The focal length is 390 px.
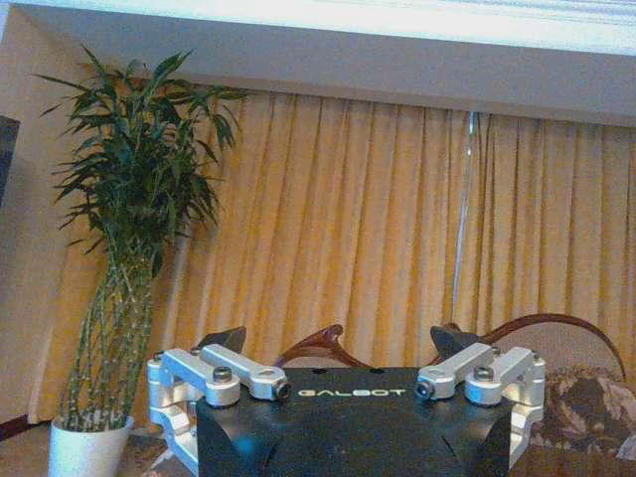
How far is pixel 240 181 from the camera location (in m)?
2.584

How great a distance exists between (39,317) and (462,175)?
9.176ft

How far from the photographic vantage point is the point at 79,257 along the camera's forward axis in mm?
2520

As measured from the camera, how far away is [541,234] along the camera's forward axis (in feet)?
8.186

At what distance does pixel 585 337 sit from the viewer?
1.834 meters

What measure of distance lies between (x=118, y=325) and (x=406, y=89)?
2.044 meters

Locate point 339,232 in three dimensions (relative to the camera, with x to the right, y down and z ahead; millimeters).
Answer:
(125, -76, 2508)

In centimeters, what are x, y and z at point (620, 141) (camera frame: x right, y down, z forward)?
(197.8, -67.4, 255.3)

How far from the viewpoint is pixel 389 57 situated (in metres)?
2.014

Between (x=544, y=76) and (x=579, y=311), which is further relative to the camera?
(x=579, y=311)

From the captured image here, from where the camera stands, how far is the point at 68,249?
253.2 centimetres

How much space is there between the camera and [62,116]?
92.56 inches

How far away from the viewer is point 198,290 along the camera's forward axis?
97.94 inches

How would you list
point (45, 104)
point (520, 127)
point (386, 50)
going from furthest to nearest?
point (520, 127) → point (45, 104) → point (386, 50)

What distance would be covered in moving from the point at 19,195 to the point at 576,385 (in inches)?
113.66

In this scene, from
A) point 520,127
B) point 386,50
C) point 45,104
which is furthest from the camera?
point 520,127

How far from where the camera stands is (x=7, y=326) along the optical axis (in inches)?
85.38

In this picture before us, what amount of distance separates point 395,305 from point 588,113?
1660mm

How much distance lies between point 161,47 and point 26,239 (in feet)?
4.410

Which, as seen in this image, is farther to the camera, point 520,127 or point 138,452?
point 520,127

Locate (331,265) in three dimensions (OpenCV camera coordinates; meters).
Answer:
(0.073, 0.138, 2.478)

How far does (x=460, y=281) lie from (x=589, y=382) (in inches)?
36.80

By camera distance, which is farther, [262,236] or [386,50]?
[262,236]
